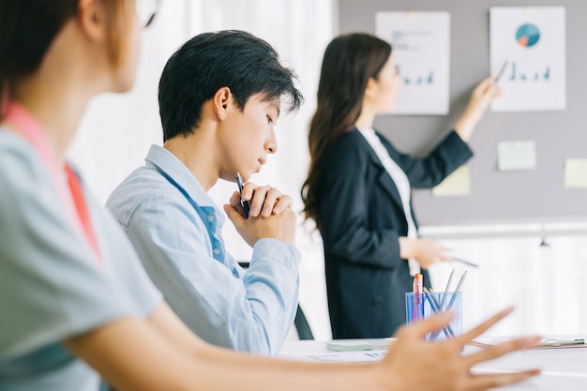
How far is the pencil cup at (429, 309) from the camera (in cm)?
267.8
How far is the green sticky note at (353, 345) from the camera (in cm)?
275.2
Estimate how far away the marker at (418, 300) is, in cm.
268.1
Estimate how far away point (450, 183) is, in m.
3.716
